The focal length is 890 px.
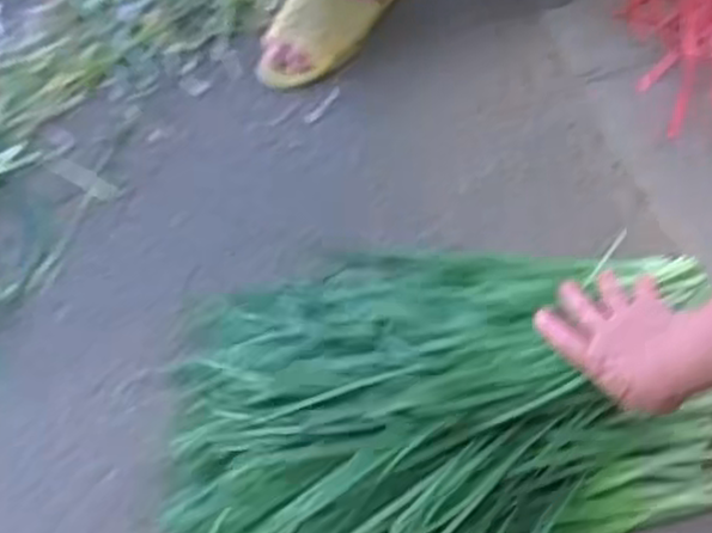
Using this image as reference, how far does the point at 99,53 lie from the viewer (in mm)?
1196

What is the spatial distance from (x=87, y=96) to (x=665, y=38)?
0.671 meters

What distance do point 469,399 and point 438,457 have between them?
51 mm

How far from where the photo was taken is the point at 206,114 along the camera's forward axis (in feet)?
3.693

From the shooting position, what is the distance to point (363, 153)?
3.298 ft

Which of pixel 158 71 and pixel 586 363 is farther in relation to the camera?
pixel 158 71

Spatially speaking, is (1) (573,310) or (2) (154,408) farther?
(2) (154,408)

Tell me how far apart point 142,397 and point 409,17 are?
1.830ft

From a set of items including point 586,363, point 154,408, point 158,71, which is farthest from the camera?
point 158,71

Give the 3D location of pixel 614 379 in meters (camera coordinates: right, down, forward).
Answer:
(0.189, 0.083, 0.637)

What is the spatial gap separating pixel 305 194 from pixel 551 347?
0.377 meters

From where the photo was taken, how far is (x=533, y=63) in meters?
1.055

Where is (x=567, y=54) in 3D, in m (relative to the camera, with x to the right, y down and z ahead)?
(0.251, -0.253, 1.053)

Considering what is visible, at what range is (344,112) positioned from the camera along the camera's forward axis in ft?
3.414

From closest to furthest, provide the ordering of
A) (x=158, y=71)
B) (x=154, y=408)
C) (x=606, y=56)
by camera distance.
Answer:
(x=154, y=408) → (x=606, y=56) → (x=158, y=71)

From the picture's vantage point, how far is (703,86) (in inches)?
37.91

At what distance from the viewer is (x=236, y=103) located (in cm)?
111.7

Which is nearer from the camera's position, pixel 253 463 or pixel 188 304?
pixel 253 463

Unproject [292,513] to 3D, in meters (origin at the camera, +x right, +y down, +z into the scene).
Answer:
(-0.046, 0.195, 0.730)

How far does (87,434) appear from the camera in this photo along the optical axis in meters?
0.910

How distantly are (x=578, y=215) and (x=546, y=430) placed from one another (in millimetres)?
317

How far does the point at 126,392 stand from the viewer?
3.006 ft

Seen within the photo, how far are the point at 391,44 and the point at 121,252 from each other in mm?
386
